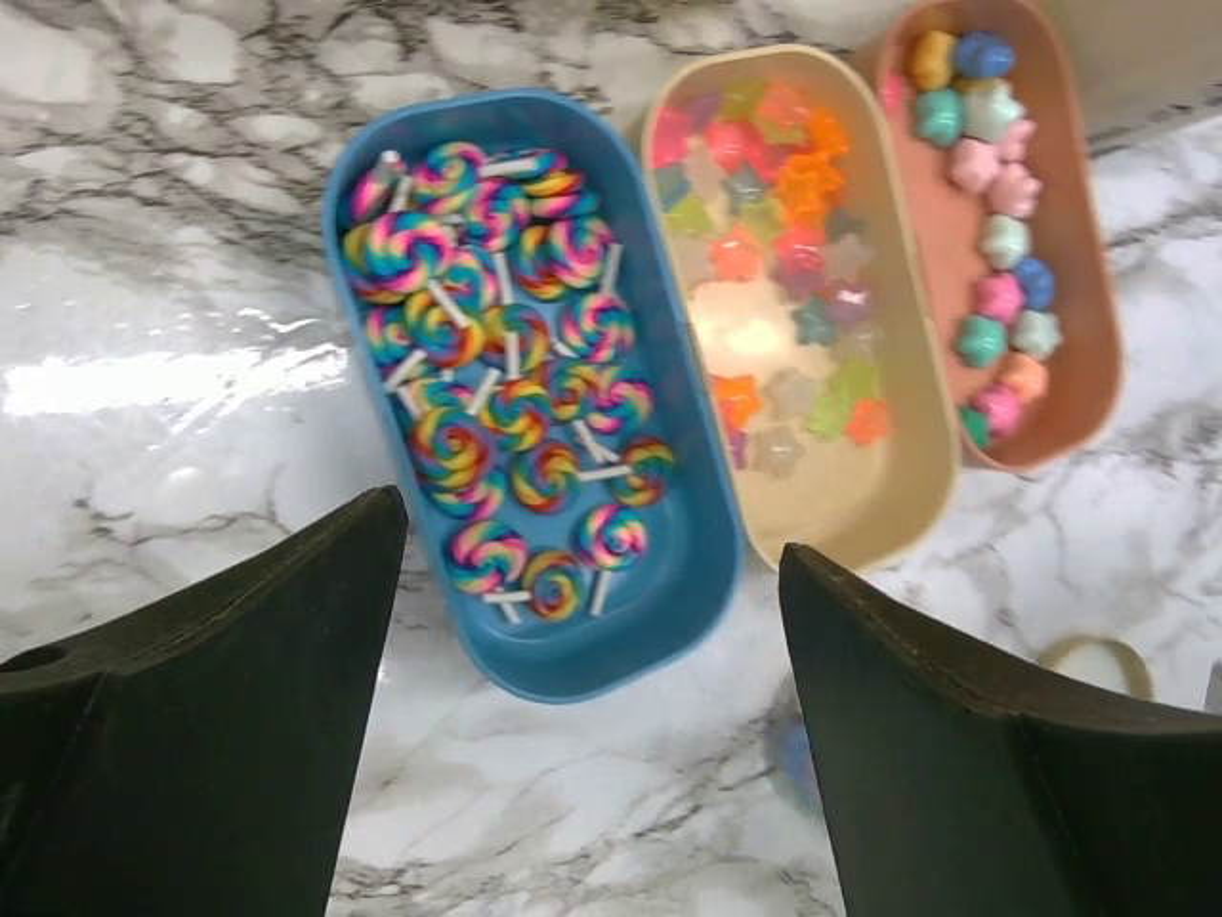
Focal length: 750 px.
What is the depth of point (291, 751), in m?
0.103
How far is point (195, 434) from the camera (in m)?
0.237
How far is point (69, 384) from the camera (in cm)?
22.4
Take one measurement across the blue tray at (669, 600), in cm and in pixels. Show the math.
Real span ≈ 18.9 cm
Edges: (448, 100), (627, 679)
Apparent span = √((627 − 448)² + (679 − 100)²) = 606 px
